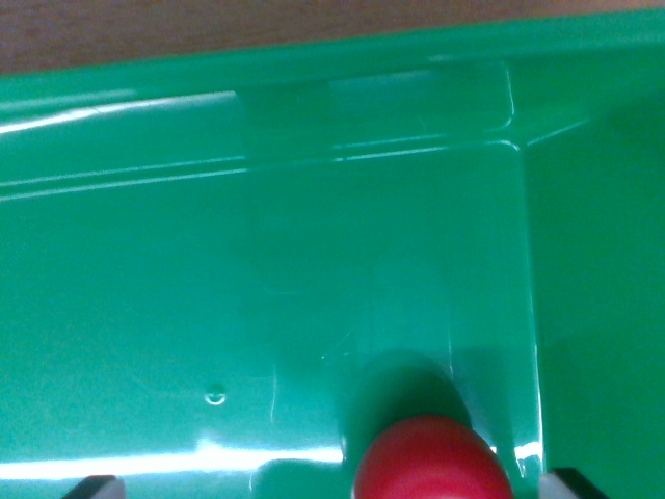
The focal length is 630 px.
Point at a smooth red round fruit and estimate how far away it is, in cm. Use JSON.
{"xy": [428, 456], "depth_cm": 28.7}
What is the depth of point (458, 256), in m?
0.330
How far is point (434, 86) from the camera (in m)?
0.220
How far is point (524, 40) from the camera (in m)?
0.193
